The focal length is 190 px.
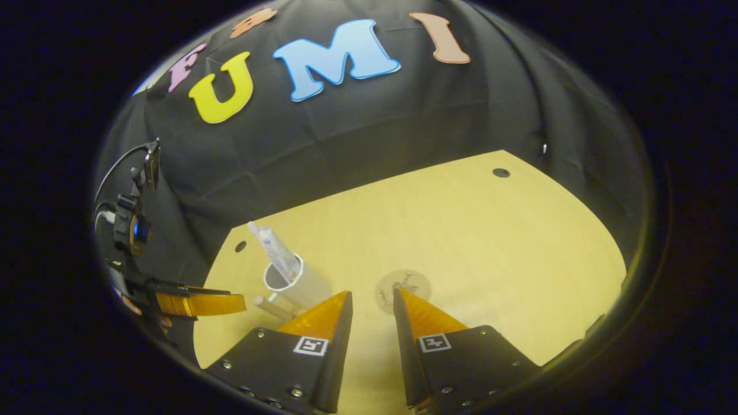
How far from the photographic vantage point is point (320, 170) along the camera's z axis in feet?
1.855

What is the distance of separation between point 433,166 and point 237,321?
2.471ft

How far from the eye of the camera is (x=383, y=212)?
0.440 meters

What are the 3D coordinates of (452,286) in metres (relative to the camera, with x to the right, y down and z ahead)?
(0.125, 0.128, 0.241)

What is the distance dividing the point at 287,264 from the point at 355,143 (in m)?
0.444

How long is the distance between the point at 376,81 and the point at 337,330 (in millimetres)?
593

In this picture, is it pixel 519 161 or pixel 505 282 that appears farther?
pixel 519 161

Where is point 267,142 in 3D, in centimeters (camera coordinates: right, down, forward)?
(-32.9, -25.3, 48.8)

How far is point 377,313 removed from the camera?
239mm

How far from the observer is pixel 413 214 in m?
0.406

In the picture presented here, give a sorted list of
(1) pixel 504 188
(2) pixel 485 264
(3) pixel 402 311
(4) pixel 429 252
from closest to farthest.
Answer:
(3) pixel 402 311 < (2) pixel 485 264 < (4) pixel 429 252 < (1) pixel 504 188

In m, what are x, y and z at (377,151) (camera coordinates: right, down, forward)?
(0.022, -0.214, 0.545)

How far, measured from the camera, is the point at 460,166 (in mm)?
520

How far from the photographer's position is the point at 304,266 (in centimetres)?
24.0

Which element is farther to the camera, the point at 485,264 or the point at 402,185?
the point at 402,185

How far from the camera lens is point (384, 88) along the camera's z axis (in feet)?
1.373

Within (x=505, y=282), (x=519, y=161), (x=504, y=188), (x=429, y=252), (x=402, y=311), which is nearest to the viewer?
(x=402, y=311)

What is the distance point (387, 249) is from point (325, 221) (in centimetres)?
21.1

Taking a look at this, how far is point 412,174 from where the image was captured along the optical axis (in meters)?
0.560

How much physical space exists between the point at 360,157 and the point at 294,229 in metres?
0.317

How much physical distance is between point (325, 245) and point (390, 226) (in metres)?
0.153

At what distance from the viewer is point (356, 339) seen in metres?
0.209

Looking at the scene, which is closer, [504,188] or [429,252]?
[429,252]
